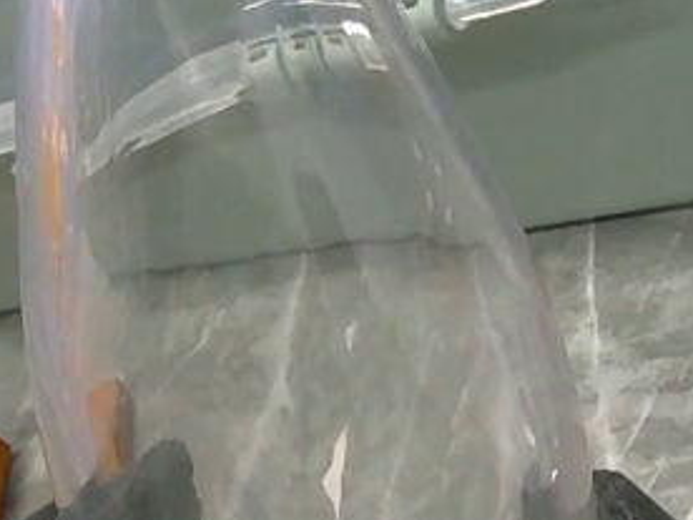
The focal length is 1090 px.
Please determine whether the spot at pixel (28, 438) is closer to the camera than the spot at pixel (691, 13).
No.
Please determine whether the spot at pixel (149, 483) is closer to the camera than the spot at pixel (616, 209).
Yes.
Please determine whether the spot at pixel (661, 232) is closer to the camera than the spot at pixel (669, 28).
No.
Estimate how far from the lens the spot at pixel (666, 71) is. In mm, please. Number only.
248
